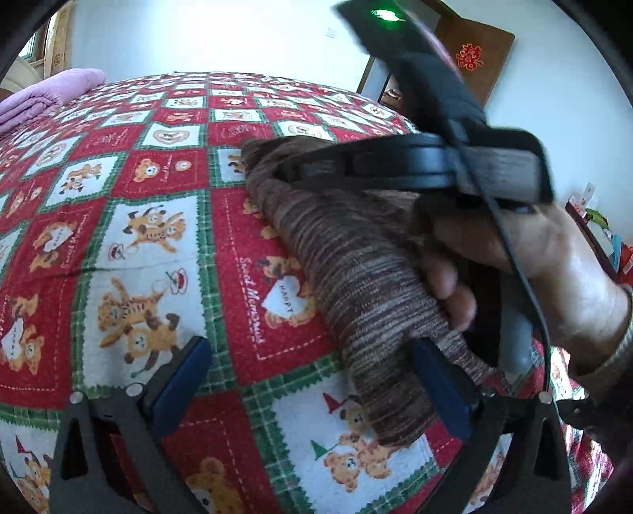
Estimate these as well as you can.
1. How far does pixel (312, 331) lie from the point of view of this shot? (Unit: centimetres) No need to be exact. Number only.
13
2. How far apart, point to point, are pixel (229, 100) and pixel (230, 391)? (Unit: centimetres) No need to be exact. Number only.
52
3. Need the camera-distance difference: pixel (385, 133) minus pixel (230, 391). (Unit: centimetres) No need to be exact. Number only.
37
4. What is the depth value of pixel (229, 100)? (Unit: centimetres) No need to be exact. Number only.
40
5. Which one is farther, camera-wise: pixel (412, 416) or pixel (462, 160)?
pixel (412, 416)
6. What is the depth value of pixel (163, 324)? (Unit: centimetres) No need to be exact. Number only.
11
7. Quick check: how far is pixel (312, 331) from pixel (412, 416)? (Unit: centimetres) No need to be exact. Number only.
7
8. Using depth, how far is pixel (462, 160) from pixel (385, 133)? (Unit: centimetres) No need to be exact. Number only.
50
